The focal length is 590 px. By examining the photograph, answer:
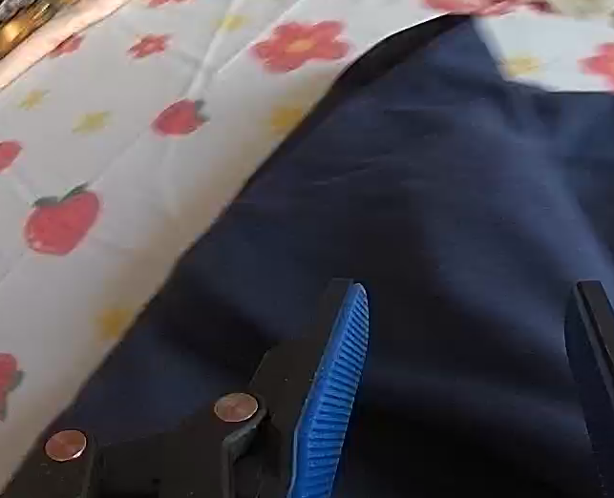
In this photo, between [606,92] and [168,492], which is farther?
[606,92]

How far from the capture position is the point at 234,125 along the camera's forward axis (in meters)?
0.383

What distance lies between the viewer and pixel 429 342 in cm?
20.1

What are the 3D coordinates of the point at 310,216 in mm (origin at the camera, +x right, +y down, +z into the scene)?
(2, -14, 261)

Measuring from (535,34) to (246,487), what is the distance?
0.414m

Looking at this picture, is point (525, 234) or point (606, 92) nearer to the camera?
point (525, 234)

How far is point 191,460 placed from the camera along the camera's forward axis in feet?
0.245

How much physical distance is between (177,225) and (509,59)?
24.8cm

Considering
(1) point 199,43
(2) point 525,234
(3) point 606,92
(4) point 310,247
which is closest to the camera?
(2) point 525,234

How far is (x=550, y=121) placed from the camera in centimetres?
30.5

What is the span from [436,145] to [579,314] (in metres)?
0.180

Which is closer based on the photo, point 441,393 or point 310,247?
point 441,393

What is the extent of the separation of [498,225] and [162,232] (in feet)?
0.615

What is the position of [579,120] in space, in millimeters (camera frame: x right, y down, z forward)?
(152, -71, 305)

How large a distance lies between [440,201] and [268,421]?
171mm

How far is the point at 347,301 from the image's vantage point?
111 millimetres

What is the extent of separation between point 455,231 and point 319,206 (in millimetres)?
65

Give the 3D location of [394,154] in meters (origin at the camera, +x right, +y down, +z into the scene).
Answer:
(0.040, -0.044, 0.269)

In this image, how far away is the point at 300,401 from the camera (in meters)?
0.086

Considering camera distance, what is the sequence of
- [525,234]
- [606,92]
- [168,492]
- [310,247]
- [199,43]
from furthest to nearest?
1. [199,43]
2. [606,92]
3. [310,247]
4. [525,234]
5. [168,492]

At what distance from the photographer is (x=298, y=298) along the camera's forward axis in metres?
0.236

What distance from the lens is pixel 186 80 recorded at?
42.8cm

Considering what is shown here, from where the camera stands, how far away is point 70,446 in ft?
0.259
